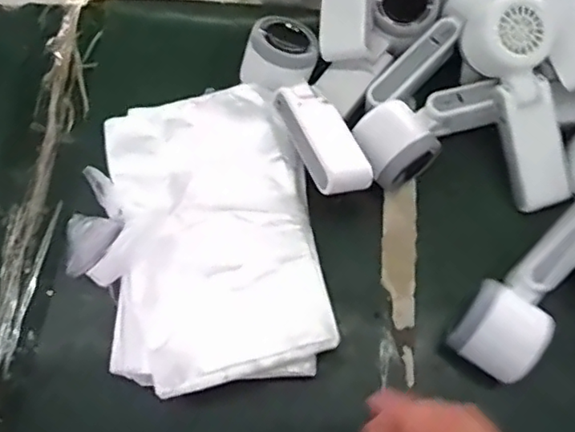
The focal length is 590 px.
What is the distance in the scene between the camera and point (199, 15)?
0.57 meters

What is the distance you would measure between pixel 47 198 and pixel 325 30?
0.905 feet

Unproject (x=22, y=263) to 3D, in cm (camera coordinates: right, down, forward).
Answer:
(-22.0, 3.9, 50.2)

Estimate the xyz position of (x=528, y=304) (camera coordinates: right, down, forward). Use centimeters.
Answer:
(17.1, 6.2, 41.7)

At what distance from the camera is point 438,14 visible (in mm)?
498

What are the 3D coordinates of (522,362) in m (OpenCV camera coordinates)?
(0.163, 0.101, 0.410)

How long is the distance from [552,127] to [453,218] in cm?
10.6

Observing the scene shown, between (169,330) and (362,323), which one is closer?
(169,330)

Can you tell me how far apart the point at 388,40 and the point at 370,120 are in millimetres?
90

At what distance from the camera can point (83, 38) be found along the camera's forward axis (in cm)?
56.1

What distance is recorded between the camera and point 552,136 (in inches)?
18.36

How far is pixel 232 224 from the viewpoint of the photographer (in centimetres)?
44.1

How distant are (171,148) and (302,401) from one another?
219 mm

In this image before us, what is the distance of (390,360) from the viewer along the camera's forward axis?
0.46 metres

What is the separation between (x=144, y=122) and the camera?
0.48m

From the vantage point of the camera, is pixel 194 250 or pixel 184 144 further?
pixel 184 144

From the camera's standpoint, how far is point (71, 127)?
533 millimetres

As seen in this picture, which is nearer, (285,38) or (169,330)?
(169,330)

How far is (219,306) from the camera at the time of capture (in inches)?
16.60

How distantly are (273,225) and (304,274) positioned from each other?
1.67 inches

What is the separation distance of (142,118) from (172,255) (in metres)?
0.12
